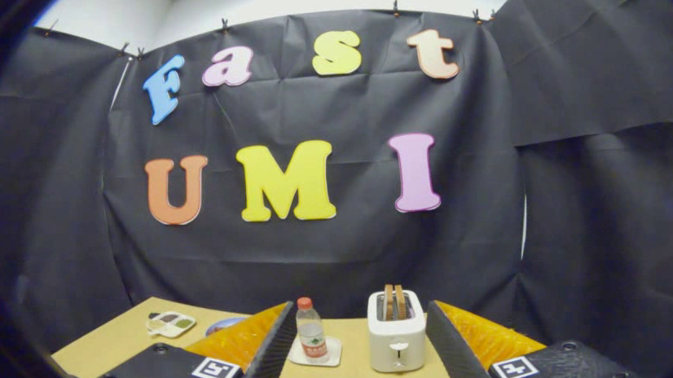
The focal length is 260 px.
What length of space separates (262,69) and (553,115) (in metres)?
1.10

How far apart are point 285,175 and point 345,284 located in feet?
1.62

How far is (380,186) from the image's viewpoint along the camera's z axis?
2.913 ft

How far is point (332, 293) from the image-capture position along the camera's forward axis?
0.87 metres

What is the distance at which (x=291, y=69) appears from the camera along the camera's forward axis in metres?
0.94

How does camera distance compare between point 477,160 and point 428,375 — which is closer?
point 428,375

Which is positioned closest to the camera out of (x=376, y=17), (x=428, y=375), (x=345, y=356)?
(x=428, y=375)

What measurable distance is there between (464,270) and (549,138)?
0.61 metres

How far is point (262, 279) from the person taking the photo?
2.929 feet

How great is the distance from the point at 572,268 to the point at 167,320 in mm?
1286

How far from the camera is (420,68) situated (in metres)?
0.90

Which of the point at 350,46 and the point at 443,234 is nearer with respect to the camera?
the point at 443,234

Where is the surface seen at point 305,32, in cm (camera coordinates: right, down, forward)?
(-15.8, -78.1, 94.9)

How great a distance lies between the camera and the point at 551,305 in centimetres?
53.9

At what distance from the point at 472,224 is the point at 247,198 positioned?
2.683 ft

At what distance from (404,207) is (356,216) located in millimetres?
168

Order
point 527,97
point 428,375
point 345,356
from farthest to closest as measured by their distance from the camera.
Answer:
point 527,97 > point 345,356 > point 428,375

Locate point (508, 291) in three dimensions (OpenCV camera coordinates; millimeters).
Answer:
(634, 444, 753)

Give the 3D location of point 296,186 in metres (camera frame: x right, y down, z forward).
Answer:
(-0.143, -0.012, 0.924)

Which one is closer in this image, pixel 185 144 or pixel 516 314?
pixel 516 314

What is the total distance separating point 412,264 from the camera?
2.832ft

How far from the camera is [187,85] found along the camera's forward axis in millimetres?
978

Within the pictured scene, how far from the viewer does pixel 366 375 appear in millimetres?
439
